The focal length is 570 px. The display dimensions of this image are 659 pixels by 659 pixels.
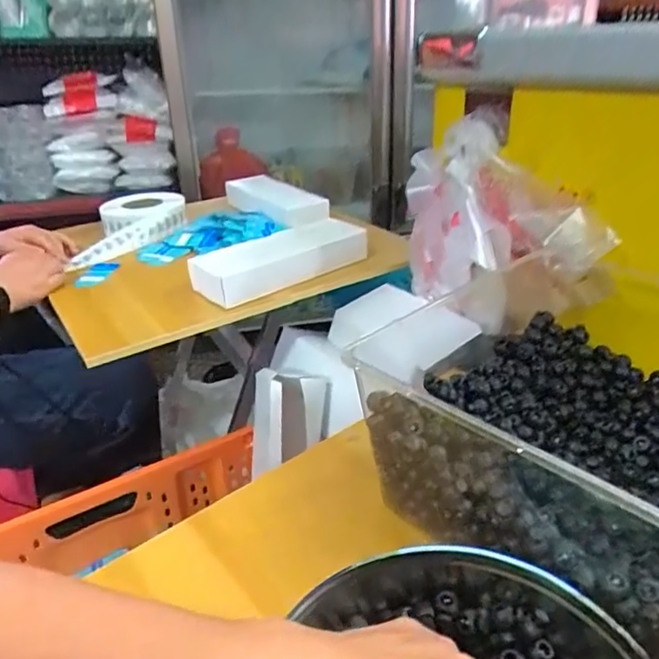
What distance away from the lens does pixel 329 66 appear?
5.080ft

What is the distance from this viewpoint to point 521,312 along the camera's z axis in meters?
0.688

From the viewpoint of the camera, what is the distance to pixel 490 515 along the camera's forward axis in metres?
0.371

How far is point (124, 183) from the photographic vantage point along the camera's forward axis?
5.381 ft

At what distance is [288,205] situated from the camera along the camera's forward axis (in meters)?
1.107

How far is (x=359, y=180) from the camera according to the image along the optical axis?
1.759m

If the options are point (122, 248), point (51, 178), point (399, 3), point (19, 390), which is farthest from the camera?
point (51, 178)

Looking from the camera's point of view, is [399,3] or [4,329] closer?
[4,329]

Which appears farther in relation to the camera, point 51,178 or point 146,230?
point 51,178

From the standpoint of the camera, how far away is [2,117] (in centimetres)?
154.0

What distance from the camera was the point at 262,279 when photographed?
2.830ft

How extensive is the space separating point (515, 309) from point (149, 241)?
69.9 centimetres

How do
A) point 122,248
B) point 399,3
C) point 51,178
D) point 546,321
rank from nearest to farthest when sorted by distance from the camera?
1. point 546,321
2. point 122,248
3. point 399,3
4. point 51,178

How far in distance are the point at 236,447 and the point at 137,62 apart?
1.220 m

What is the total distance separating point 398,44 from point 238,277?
35.74 inches

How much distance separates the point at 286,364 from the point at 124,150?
1038mm

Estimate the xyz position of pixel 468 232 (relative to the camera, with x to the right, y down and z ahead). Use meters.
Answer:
(0.160, -0.112, 0.655)

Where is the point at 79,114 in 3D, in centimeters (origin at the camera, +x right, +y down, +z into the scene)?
(-68.2, -58.4, 153.9)

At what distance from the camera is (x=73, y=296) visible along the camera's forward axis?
88.8 cm

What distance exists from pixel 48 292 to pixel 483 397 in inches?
27.31

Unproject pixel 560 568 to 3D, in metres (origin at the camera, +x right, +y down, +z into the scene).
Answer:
(0.138, 0.143, 0.338)

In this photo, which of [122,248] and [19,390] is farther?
[122,248]

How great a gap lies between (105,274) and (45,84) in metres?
0.821
